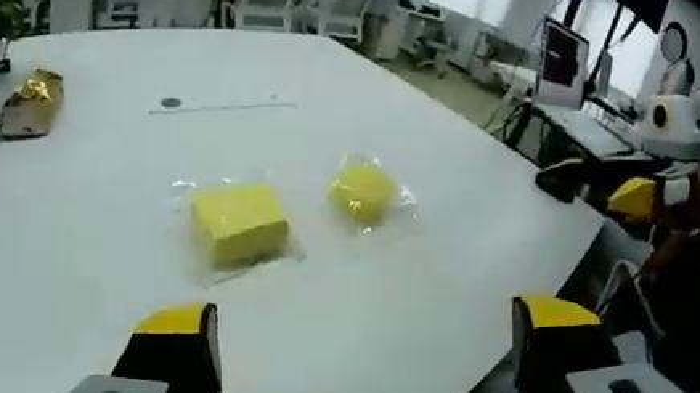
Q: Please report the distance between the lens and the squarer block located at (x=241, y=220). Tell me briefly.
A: From the lens, the squarer block located at (x=241, y=220) is about 31.0 cm away.
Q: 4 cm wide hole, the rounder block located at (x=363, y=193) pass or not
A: No
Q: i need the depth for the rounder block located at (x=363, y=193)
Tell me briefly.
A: In this image, the depth of the rounder block located at (x=363, y=193) is roughly 41.6 cm.
